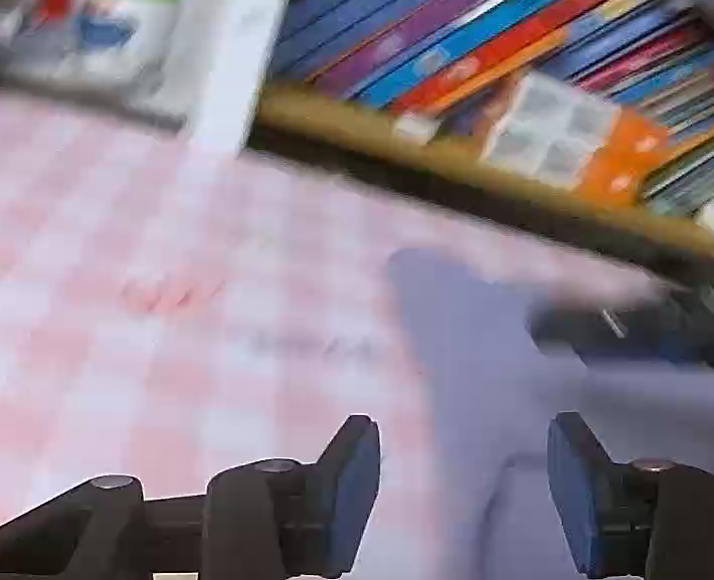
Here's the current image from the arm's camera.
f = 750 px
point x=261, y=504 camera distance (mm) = 92
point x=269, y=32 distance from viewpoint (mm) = 521
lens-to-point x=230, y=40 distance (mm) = 522
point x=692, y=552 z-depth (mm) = 74
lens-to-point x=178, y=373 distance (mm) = 305
